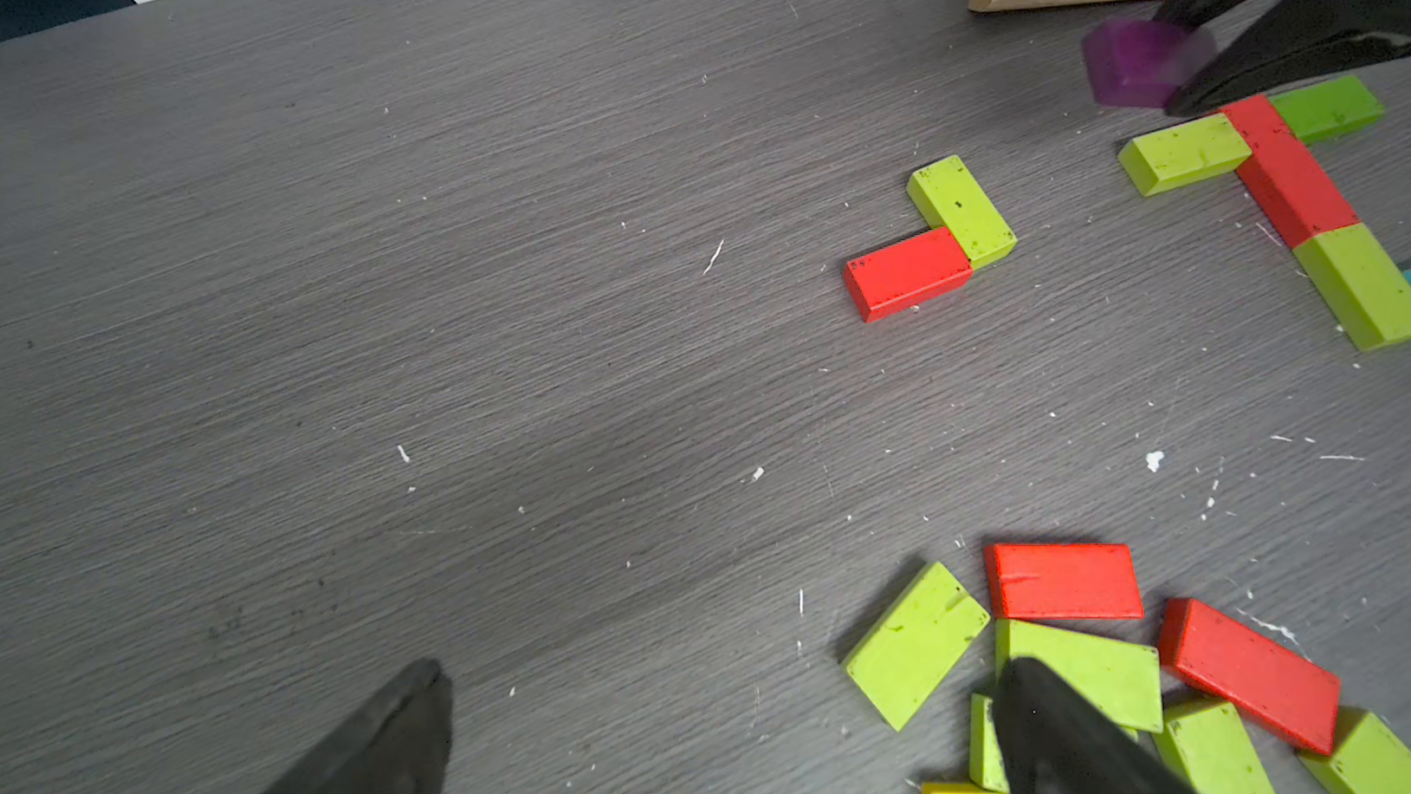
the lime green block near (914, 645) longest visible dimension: 5.8 centimetres.
